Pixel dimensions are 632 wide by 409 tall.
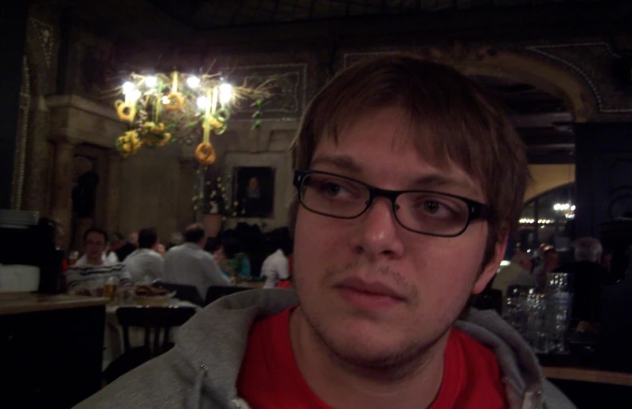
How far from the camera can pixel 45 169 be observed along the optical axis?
318 inches

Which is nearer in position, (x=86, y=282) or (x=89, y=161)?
(x=86, y=282)

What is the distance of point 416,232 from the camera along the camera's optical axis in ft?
3.21

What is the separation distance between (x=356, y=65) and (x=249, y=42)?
23.4 ft

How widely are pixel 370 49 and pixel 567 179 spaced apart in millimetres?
10075

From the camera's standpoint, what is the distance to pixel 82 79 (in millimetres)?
8219

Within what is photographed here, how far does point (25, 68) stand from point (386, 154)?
26.7 feet

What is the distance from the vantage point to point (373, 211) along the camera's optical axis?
0.97 metres

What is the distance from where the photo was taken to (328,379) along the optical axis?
3.41ft

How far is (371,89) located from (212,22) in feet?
25.5

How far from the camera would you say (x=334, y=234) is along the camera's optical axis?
0.99 m

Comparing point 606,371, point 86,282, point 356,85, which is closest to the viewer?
point 356,85

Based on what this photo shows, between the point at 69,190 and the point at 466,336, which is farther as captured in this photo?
the point at 69,190

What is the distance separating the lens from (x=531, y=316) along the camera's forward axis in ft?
7.36

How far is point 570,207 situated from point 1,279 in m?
14.0

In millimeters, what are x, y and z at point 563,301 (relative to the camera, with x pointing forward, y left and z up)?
(2207, -984, -387)

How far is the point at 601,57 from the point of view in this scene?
679 cm

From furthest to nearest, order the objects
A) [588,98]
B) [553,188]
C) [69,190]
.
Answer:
[553,188] → [69,190] → [588,98]

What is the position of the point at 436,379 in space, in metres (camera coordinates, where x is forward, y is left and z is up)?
(1.15, -0.25, -0.36)

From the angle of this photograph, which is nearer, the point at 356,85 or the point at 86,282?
the point at 356,85

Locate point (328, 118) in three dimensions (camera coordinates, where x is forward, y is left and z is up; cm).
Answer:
(110, -2, 17)

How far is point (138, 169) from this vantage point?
1013 cm

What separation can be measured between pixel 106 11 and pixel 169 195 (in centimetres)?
343
